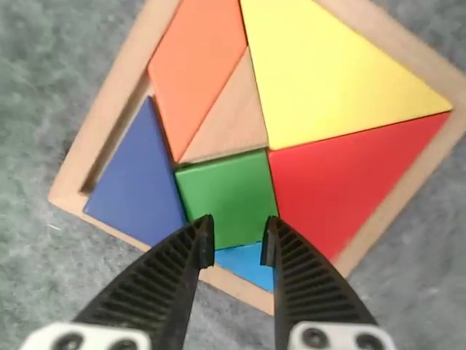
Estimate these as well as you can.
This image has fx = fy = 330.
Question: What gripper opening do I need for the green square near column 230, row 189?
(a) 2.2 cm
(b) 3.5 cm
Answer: (b)

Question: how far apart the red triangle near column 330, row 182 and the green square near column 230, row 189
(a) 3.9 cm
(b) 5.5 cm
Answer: (a)

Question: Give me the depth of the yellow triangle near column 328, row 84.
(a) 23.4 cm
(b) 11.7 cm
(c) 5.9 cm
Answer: (b)

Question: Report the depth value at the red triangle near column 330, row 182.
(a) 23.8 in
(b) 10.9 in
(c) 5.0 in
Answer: (c)

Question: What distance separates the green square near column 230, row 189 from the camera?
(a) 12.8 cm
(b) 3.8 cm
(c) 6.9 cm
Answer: (a)

